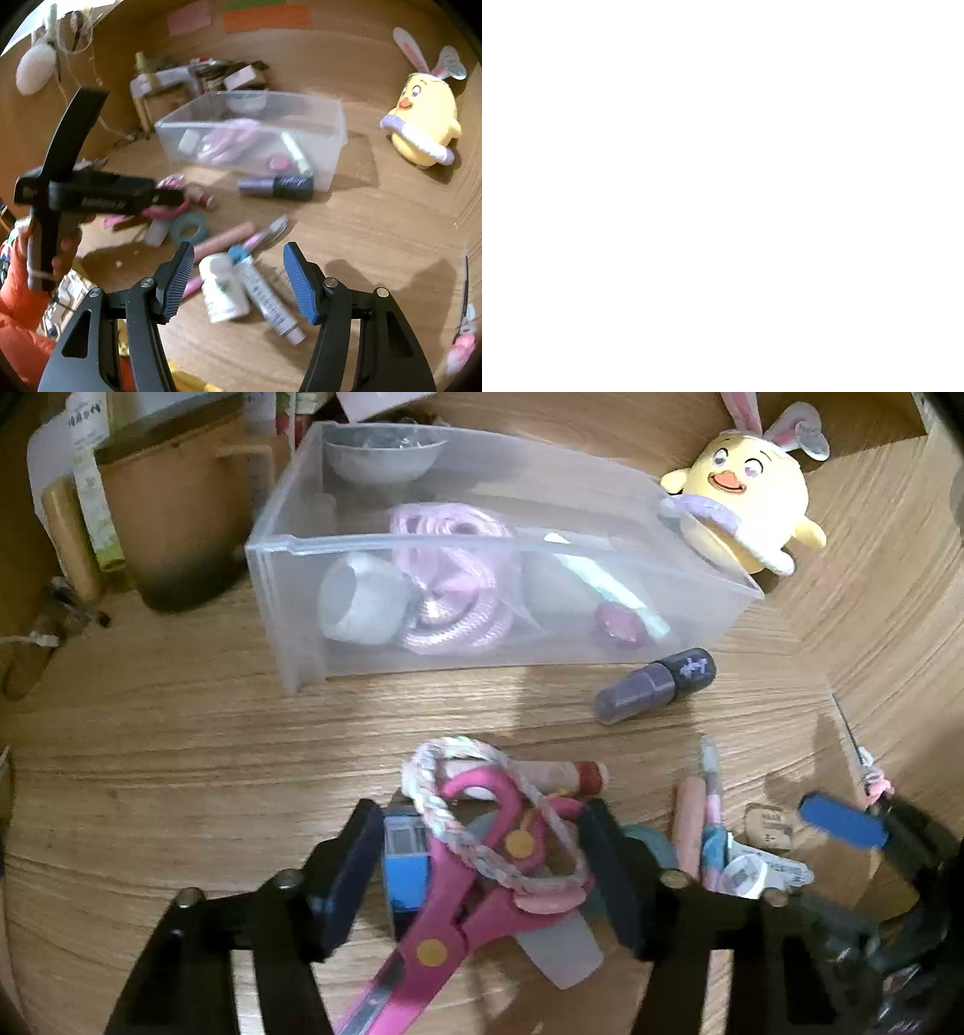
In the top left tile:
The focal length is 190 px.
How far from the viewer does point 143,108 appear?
0.376 meters

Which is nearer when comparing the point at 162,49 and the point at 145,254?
the point at 145,254

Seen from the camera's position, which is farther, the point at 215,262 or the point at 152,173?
the point at 152,173

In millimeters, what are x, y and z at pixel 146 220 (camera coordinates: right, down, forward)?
(-116, 27, 216)

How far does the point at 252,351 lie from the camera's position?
10.7cm

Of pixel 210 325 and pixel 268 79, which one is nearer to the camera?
pixel 210 325

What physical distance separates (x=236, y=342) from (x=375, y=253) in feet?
0.504

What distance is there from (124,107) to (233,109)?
329 millimetres

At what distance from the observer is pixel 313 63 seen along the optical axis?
29.9 cm

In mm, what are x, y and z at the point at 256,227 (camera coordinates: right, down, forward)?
(20, 29, 190)

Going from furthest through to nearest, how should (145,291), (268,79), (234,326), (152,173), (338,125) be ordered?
(268,79) → (152,173) → (338,125) → (234,326) → (145,291)

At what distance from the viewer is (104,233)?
209 mm

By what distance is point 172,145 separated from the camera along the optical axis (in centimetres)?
26.9

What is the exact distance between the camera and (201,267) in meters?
0.134

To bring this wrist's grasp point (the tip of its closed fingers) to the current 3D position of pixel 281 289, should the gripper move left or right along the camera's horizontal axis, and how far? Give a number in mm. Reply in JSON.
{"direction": "right", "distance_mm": 36}

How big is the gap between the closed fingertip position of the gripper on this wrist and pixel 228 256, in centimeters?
2.0

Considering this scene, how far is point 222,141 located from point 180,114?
118 mm

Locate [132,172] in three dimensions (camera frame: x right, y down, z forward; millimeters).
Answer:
(-195, -51, 306)

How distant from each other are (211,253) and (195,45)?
0.513 metres

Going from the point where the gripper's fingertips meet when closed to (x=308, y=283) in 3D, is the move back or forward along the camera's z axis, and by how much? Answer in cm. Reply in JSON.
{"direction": "back", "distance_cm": 5.6}

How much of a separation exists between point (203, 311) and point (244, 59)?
1.602ft

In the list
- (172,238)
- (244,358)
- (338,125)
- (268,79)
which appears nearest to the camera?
(244,358)

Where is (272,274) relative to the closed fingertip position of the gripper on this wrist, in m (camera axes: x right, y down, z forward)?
(0.030, 0.029, 0.023)

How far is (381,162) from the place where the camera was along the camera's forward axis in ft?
0.775

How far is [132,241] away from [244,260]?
137mm

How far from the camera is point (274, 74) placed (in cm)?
35.9

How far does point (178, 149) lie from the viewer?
272mm
